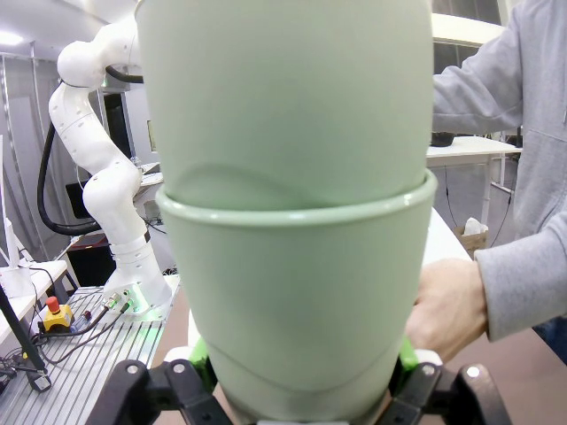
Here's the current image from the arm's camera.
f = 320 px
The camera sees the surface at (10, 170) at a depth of 2.56 m.
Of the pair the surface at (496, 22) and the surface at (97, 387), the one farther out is the surface at (496, 22).
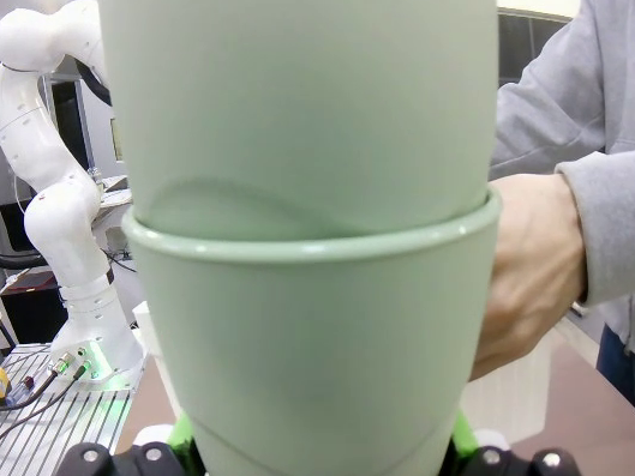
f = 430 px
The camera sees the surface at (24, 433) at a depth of 0.62 m.
